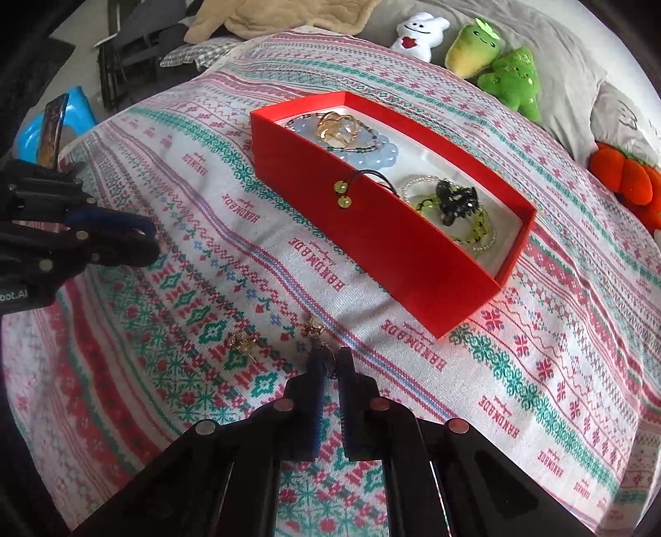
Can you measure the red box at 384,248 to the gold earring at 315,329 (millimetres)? roughly 54 millimeters
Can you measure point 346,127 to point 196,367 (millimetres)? roughly 170 millimeters
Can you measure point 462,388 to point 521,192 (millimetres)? roughly 233 millimeters
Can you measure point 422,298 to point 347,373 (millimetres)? roughly 55 millimeters
